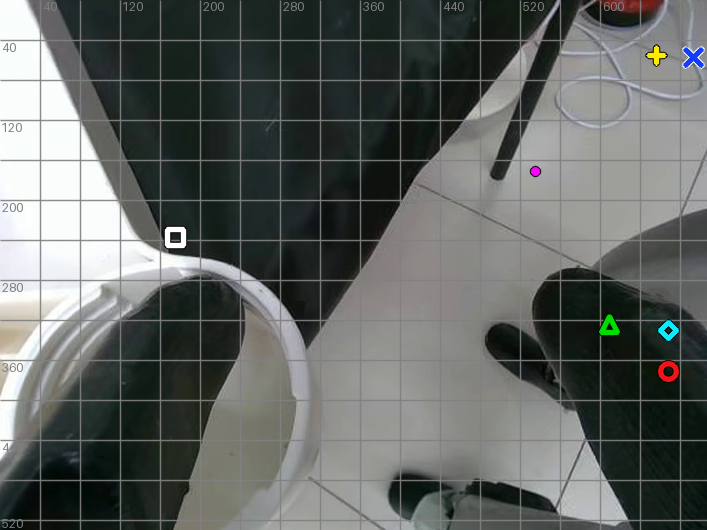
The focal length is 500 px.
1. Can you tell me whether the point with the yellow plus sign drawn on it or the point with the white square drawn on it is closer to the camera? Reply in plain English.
Should be the point with the white square drawn on it.
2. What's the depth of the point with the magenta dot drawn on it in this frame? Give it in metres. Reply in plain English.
0.943 m or so.
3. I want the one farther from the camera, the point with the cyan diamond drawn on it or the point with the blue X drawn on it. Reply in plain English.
It's the point with the blue X drawn on it.
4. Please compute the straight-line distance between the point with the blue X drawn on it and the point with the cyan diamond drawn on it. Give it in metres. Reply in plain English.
About 1.254 m.
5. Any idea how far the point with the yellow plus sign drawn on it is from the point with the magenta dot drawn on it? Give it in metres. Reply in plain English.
That's roughly 0.431 m.
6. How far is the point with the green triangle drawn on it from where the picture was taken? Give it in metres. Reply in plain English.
Roughly 0.077 m.
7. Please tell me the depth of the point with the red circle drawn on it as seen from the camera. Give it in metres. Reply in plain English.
About 0.065 m.
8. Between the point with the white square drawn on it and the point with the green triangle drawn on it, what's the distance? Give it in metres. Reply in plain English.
About 0.107 m.
